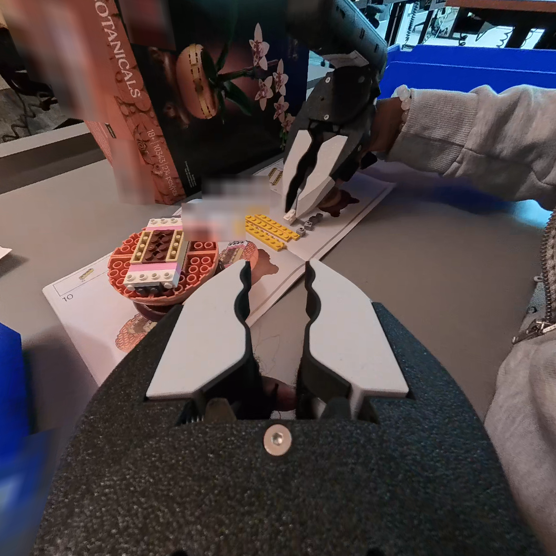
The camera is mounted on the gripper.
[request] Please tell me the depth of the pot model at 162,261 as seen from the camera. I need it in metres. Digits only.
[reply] 0.160
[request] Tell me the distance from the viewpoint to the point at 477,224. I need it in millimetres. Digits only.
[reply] 277
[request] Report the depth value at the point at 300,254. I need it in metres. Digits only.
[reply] 0.249
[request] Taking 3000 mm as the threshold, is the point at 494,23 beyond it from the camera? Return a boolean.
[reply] false
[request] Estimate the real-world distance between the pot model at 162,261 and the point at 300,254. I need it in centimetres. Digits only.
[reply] 13.7
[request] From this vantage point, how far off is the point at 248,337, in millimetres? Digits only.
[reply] 79
